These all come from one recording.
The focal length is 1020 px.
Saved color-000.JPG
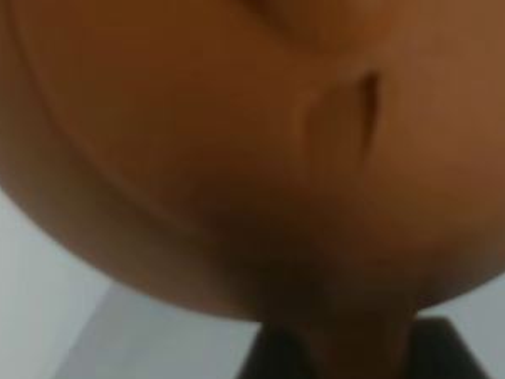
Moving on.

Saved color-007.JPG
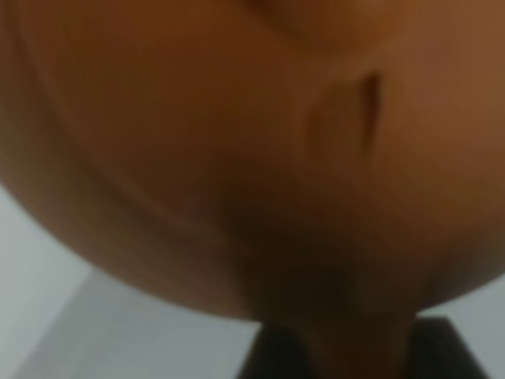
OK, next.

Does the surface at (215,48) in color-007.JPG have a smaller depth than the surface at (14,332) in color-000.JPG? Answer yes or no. yes
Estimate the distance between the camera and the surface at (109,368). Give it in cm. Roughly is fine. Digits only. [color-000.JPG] 54
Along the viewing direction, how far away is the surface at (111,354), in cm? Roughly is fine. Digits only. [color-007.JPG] 53
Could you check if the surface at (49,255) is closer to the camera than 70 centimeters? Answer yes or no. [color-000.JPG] yes
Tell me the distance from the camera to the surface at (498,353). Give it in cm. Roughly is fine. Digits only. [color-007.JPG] 47
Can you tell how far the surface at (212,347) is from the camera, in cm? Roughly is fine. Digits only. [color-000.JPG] 52
